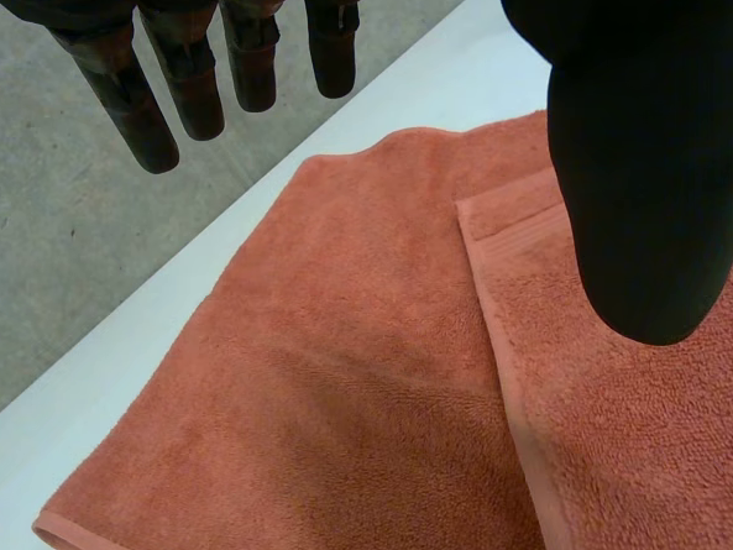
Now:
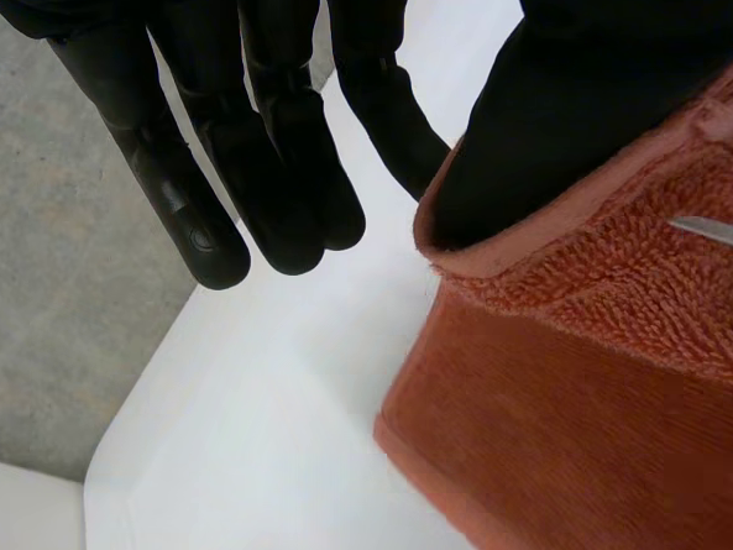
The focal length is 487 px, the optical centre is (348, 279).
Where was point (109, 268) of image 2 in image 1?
out of view
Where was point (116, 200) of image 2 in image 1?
[13, 250]
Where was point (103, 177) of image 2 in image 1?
[5, 226]
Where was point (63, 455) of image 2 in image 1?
out of view
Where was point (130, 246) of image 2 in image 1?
[14, 296]
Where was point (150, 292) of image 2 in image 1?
[22, 343]
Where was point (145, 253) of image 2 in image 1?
[28, 306]
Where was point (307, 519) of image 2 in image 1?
out of view
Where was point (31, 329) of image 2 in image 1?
out of view
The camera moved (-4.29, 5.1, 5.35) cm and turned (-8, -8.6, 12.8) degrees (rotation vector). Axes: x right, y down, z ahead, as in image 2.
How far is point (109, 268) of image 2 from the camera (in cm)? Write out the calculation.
Same point in image 1: out of view, so can't triangulate
Depth by eye ~ 53.8 cm
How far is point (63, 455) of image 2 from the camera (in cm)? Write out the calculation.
Same point in image 1: out of view, so can't triangulate
Depth by eye ~ 56.4 cm
